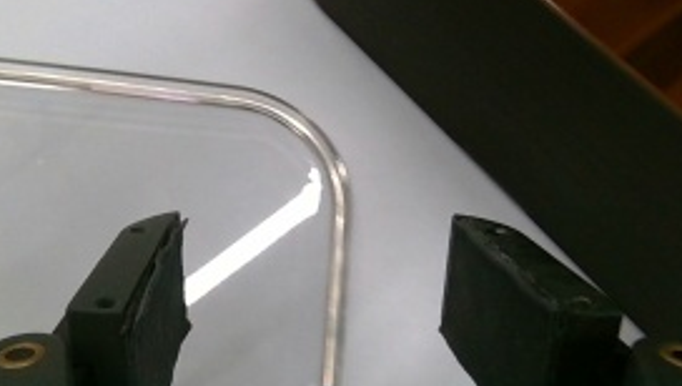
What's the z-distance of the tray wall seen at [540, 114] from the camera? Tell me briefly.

Looks like 15.0cm.

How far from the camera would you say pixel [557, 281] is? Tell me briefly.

7.9cm.

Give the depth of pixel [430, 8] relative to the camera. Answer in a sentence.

The depth is 16.1cm.

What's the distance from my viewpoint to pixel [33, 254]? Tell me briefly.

Somewhere near 15.1cm.

